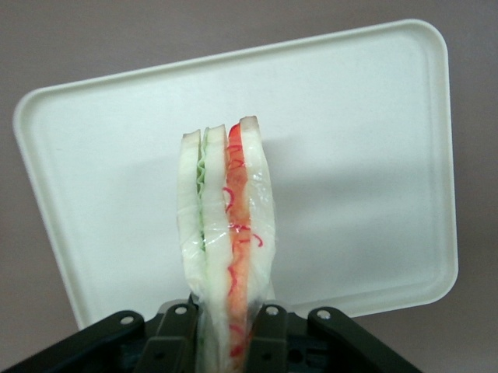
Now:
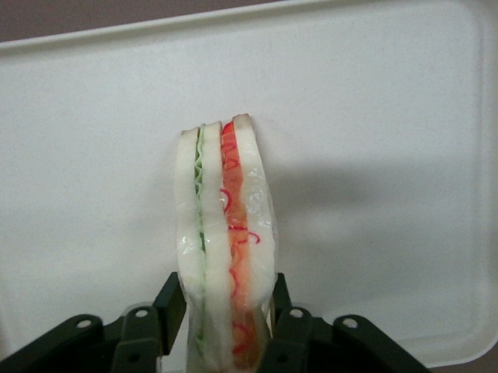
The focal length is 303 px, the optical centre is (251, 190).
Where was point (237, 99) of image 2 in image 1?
[252, 112]
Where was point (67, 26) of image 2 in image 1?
[130, 64]
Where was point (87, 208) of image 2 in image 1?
[144, 195]
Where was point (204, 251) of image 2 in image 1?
moved
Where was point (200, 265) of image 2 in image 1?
moved
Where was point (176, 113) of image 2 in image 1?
[208, 123]
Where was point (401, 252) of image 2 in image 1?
[379, 221]
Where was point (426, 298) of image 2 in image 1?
[399, 255]
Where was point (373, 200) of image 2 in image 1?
[355, 182]
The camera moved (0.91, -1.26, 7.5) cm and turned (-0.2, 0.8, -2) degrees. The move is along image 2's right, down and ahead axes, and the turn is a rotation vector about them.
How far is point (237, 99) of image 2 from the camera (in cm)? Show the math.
Same point in image 1: (252, 112)
Lens distortion: small
With the camera's turn undone = (252, 112) rotated by (0.2, -0.8, 2) degrees = (251, 111)
Disparity in x = 251 - 237 = 14 px
Pixels from centre = 251 - 251 = 0 px
Depth = (focal length · move right - pixels from centre · move ahead) / disparity = (303 · 0.91 - 0 · 7.5) / 14 = (275.73 - 0) / 14 = 275.73 / 14 = 19.7 cm
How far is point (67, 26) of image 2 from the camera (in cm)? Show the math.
Same point in image 1: (130, 64)
Lens distortion: small
With the camera's turn undone = (130, 64) rotated by (0.2, -0.8, 2) degrees = (129, 58)
Disparity in x = 129 - 67 = 62 px
Pixels from centre = 129 - 251 = -122 px
Depth = (focal length · move right - pixels from centre · move ahead) / disparity = (303 · 0.91 - (-122) · 7.5) / 62 = (275.73 - (-915)) / 62 = 1190.73 / 62 = 19.2 cm
